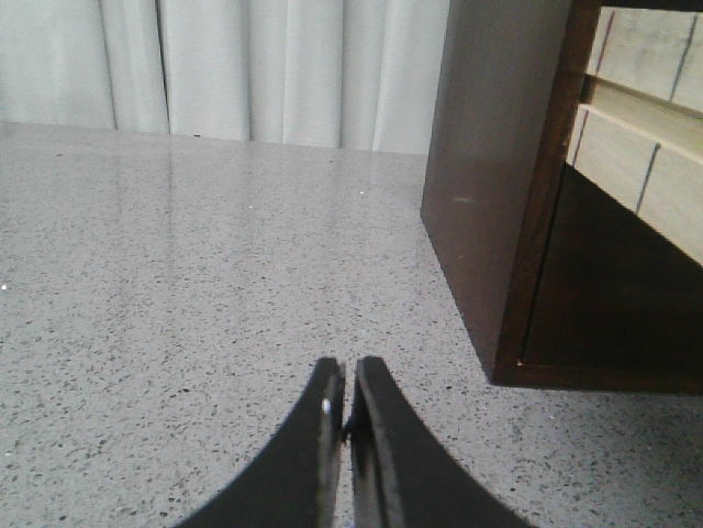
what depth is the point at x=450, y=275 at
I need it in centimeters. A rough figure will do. 36 centimeters
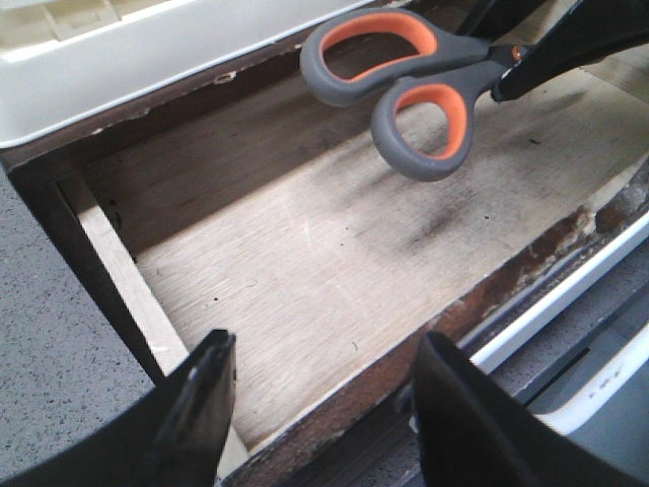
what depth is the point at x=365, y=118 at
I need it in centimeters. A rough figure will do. 32 centimeters
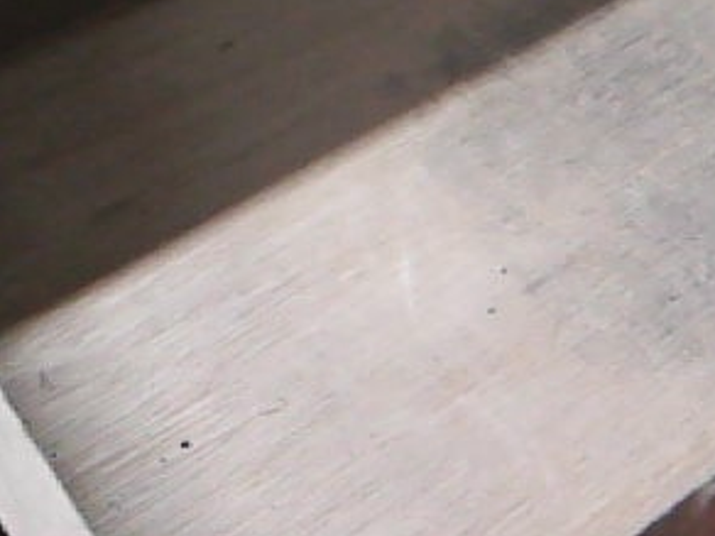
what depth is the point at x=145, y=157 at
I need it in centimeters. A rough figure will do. 29 centimeters
